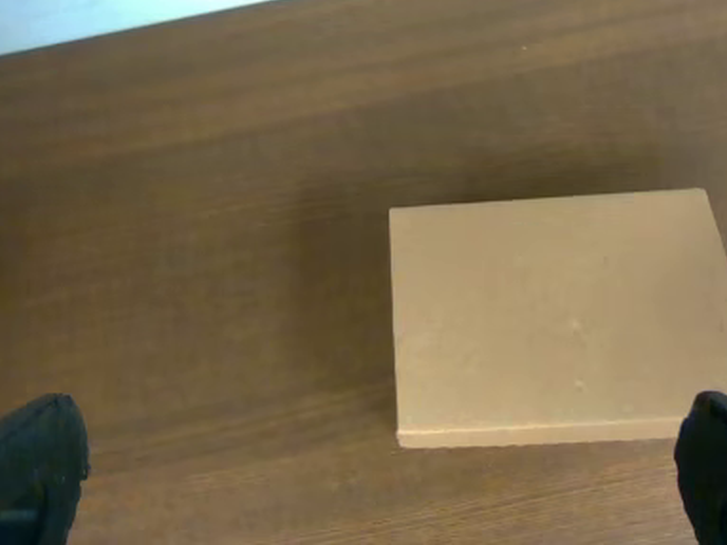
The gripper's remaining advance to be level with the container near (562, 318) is 0.216m.
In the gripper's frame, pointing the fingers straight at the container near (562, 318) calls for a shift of 0.096m right and 0.140m down.
